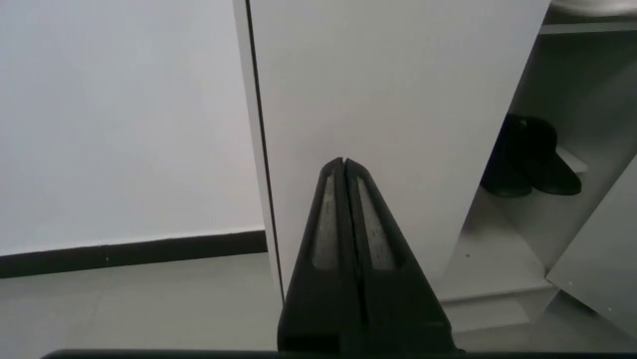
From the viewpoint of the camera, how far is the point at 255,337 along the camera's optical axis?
0.708 meters

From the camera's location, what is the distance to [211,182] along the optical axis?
2.412 feet

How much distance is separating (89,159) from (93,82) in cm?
17.3

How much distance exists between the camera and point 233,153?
2.284 ft

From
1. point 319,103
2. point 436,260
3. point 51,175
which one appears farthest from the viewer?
point 51,175

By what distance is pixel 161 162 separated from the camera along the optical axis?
688mm

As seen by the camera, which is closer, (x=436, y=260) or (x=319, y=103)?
(x=319, y=103)

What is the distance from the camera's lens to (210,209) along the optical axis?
782 mm

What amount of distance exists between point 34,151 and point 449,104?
0.765 metres

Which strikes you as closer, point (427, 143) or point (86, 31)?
point (427, 143)

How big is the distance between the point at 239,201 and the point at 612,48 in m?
0.747

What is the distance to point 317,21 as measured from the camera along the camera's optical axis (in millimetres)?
259

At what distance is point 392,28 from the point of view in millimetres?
271

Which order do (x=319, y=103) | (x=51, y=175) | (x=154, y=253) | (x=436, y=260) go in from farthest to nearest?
(x=154, y=253) → (x=51, y=175) → (x=436, y=260) → (x=319, y=103)

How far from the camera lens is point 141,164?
0.686 meters

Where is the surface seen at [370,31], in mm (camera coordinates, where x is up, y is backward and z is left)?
(126, -270, -45)

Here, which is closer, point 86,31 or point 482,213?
point 86,31

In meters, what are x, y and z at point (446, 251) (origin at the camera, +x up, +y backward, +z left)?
(-0.102, -0.480, -0.193)

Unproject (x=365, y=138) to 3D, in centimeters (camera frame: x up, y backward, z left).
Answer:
(4.6, -33.4, -5.0)

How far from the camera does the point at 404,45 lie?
281mm

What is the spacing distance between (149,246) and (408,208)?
26.95 inches

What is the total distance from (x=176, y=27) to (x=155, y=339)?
2.094ft

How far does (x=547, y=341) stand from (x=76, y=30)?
3.604 ft
